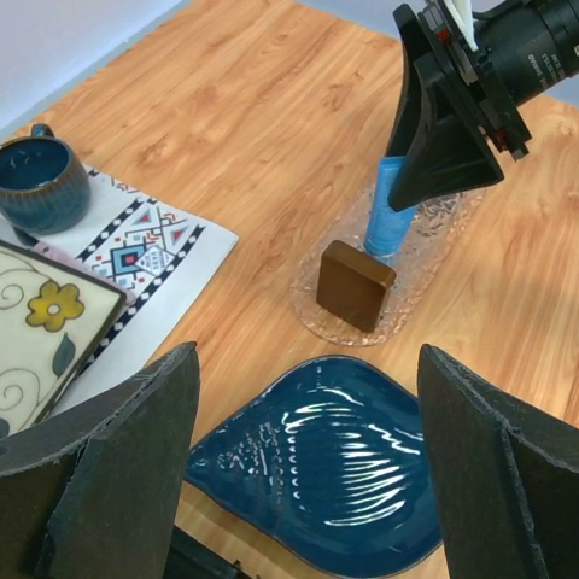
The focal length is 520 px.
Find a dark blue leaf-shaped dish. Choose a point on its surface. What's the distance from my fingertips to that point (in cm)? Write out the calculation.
Where the fingertips would meet: at (307, 355), depth ≈ 14.9 cm
Dark blue leaf-shaped dish: at (311, 463), depth ≈ 38.3 cm
Ahead = object depth - fingertip depth = 38.3 - 14.9 = 23.4 cm
Right of the fingertips ≈ 0.1 cm
Down from the fingertips ≈ 10.7 cm
Distance = √(ahead² + right² + down²) = √(23.4² + 0.1² + 10.7²) = 25.7 cm
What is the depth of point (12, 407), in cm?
40.1
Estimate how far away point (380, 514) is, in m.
0.365
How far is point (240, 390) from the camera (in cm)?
43.6
